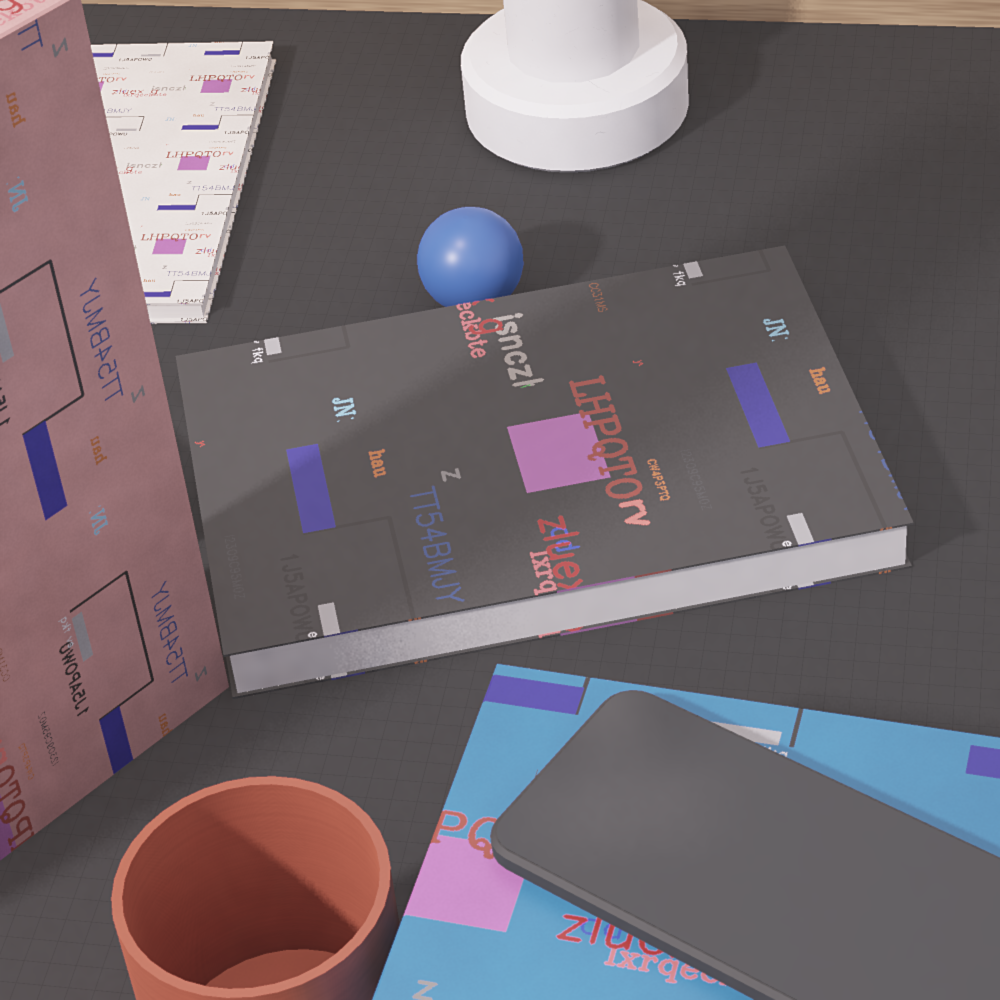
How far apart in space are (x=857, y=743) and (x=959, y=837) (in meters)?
0.04

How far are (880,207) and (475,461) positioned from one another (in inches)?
9.44

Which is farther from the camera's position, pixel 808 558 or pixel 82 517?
pixel 808 558

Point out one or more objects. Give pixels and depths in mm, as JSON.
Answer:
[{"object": "book", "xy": [529, 470], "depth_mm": 948}]

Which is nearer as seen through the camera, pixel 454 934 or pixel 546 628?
pixel 454 934

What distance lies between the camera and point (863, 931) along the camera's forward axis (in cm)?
69.2

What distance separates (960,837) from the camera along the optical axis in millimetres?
723

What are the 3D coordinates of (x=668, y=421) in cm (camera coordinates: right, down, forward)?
(6.3, -2.9, 96.2)

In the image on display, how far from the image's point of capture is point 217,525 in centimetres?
93.9

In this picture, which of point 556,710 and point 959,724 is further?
point 959,724

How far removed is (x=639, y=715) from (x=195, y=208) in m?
0.43

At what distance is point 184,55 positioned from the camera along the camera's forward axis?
1.19 meters

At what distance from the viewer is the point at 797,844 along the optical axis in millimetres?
716

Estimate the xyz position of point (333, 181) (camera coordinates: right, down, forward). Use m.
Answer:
(-0.073, -0.139, 1.129)

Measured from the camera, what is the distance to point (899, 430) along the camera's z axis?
982mm

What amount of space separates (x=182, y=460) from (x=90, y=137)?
271 millimetres

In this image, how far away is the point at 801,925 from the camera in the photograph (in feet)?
2.28

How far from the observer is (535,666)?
906 mm
